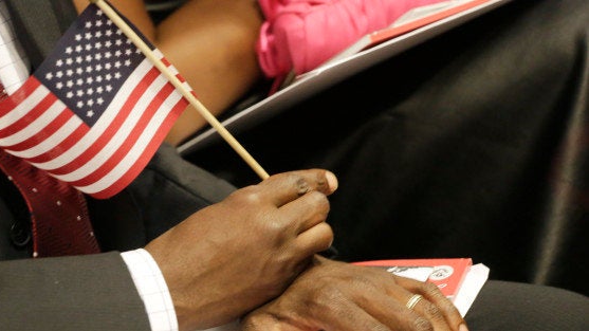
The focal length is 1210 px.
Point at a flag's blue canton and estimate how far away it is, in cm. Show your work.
Location: (89, 65)
Edges: (69, 107), (111, 21)
Apparent size = √((111 − 69)² + (107 − 21)²) = 96 px
Actual size ≈ 7.7 cm
Depth = focal length × actual size ÷ apparent size = 1210 × 7.7 ÷ 96 = 97.1 cm
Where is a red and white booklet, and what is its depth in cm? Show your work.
Location: (441, 275)
Edges: (354, 262), (482, 286)
Apparent size = √((482 − 354)² + (286 − 262)²) = 130 px
Actual size ≈ 10.0 cm
Depth = focal length × actual size ÷ apparent size = 1210 × 10.0 ÷ 130 = 93.1 cm
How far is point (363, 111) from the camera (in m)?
1.160
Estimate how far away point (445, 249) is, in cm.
116.2
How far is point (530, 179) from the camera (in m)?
1.123
